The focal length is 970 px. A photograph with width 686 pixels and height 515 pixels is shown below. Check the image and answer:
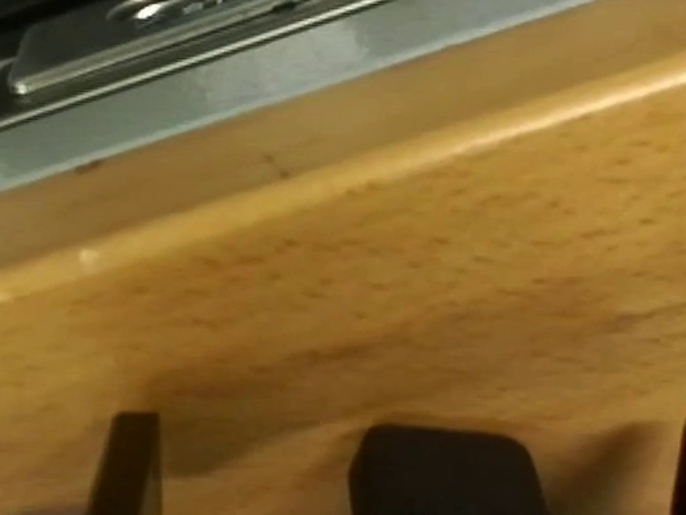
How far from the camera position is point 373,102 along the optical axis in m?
0.164

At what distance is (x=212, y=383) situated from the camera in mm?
158

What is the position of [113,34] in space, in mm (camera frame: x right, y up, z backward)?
(-55, 53, -230)

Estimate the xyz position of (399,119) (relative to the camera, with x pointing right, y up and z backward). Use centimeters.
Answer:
(0.9, 2.2, -15.5)

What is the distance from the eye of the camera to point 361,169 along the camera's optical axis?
0.484 feet

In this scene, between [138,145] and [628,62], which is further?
[138,145]

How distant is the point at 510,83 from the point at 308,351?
53mm

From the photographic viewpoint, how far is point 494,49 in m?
0.169

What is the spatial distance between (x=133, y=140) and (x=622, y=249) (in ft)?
0.287

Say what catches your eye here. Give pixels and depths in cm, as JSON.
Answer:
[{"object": "wooden bench", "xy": [315, 297], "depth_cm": 15.4}]

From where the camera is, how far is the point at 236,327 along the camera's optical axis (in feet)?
0.506

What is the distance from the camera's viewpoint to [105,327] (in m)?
0.150

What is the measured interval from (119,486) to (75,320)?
0.033m

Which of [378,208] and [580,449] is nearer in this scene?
[378,208]

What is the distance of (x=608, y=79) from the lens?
0.148m

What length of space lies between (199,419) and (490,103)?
6.9 cm

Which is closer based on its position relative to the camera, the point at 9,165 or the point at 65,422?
the point at 65,422

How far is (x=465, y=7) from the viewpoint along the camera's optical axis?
0.624ft
